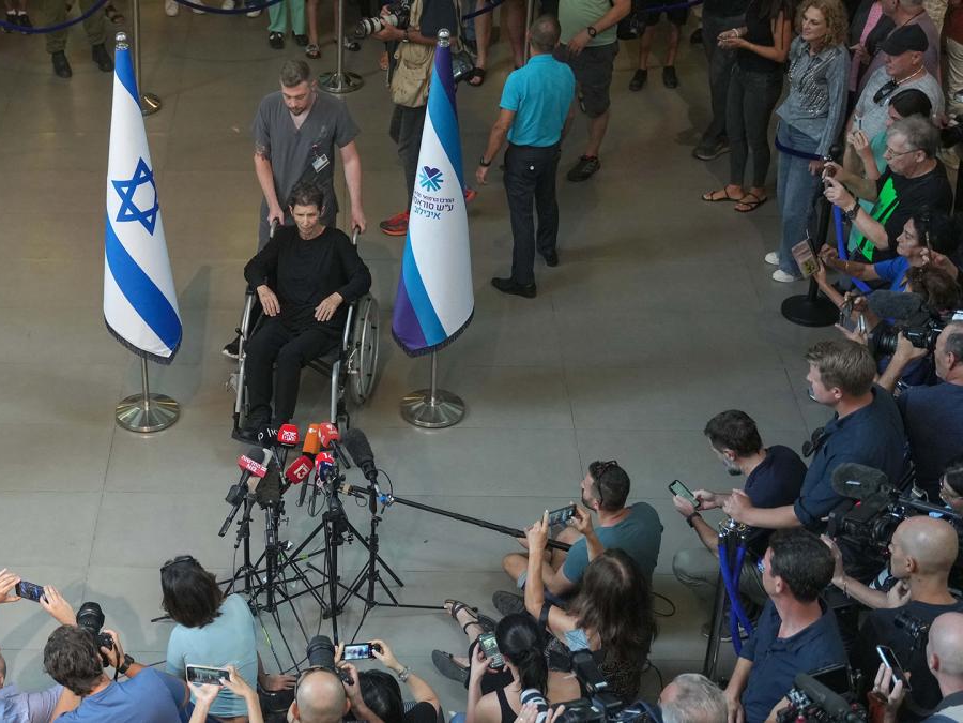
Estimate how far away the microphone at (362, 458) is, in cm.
492.2
